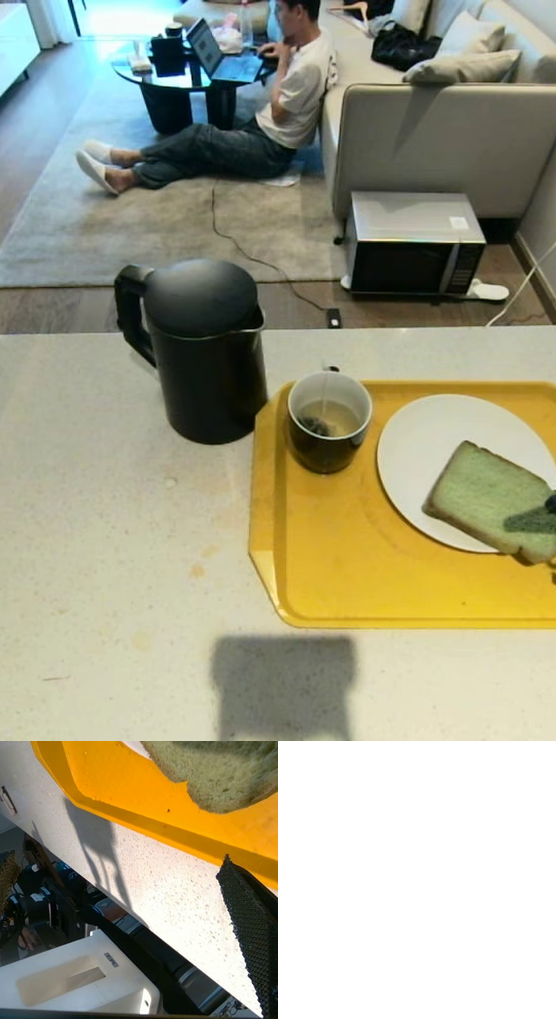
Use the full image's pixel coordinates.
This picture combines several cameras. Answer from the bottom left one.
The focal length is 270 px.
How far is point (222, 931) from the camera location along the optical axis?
0.843 ft

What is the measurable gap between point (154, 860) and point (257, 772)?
0.18 metres

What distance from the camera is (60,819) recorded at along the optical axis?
47.1 centimetres

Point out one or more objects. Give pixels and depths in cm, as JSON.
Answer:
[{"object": "bread", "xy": [231, 766], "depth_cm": 12.1}]

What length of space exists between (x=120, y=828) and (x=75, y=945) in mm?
276

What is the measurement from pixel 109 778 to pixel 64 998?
0.32 m

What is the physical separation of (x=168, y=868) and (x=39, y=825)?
0.46m

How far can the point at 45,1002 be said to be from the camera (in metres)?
0.38

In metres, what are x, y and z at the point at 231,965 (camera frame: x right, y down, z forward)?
(0.086, 0.082, 0.273)

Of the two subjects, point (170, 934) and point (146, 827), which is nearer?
point (146, 827)

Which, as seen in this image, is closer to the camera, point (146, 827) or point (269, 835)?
point (269, 835)

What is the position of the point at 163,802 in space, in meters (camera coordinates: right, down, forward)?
(0.019, -0.063, 0.223)

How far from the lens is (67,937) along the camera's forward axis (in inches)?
26.39

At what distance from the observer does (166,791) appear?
0.703 ft

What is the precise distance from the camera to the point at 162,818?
236mm

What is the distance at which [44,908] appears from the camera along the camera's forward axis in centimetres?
69.0

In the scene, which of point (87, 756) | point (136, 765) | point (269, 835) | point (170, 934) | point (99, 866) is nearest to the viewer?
point (269, 835)

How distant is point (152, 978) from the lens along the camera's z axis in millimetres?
452
